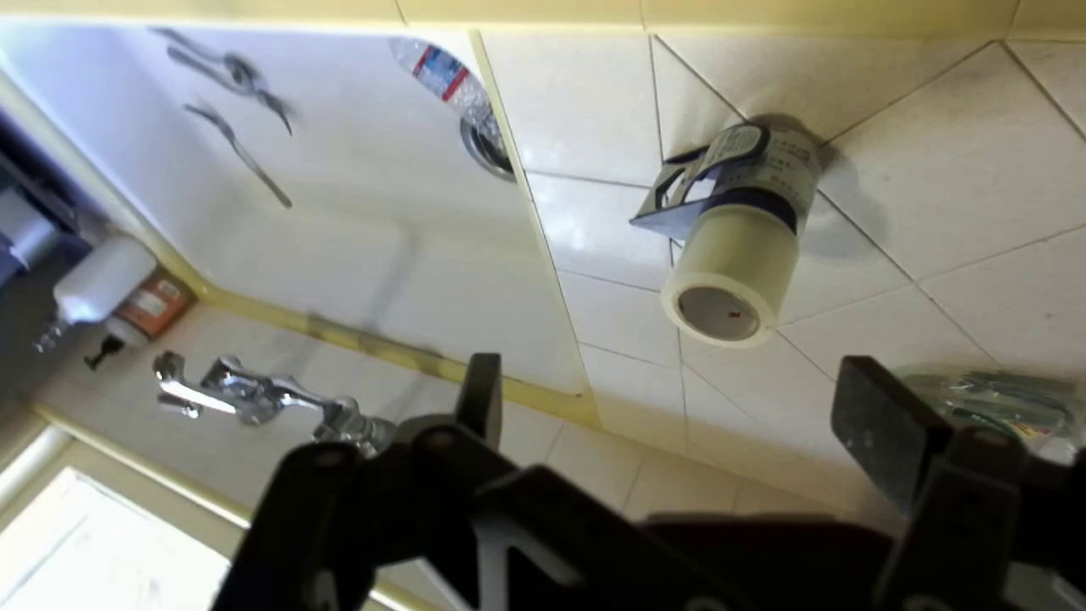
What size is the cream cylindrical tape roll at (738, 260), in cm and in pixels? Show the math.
Real span ~ 11.9 cm
Opposite edges: (684, 331), (753, 117)
Span in the image = sqrt((753 - 684)**2 + (331 - 117)**2) = 225 px
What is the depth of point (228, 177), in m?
1.05
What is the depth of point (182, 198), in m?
1.00
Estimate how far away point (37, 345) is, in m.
1.02
